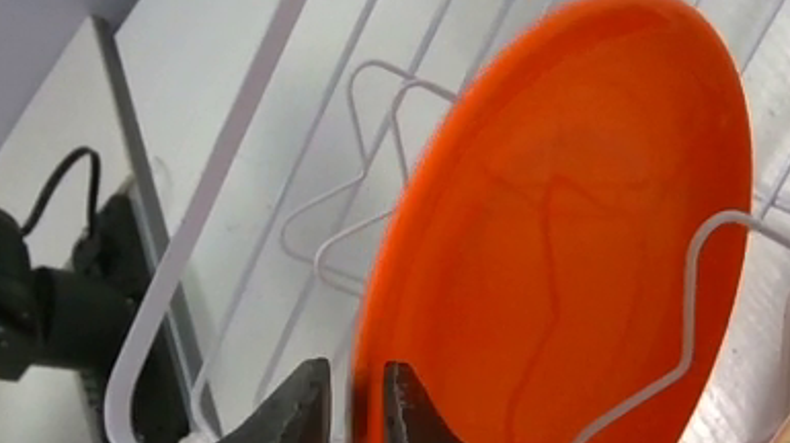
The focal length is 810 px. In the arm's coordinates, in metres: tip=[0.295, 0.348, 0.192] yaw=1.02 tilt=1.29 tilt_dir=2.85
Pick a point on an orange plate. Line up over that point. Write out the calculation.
Orange plate: at (524, 286)
Spot straight below the gripper: (557, 423)
Gap right in the picture ≈ 0.007 m (as if seen from straight overhead; perspective puts the point's pixel left of the landing spot)
Gap up in the picture ≈ 0.028 m
Picture right, in the arm's axes = (cos(yaw), sin(yaw)) = (cos(1.02), sin(1.02)) = (0.523, 0.852)
Picture up, in the arm's axes = (-sin(yaw), cos(yaw)) = (-0.852, 0.523)
Move = gap right · picture right + gap up · picture up = 0.007 · (0.523, 0.852) + 0.028 · (-0.852, 0.523) = (-0.020, 0.021) m
New position = tip + move = (0.295, 0.348) + (-0.020, 0.021) = (0.275, 0.369) m
Distance to move = √((-0.020)² + 0.021²) = 0.029 m
Lined up before moving (within 0.02 m)? 0.029 ≥ 0.02, so no
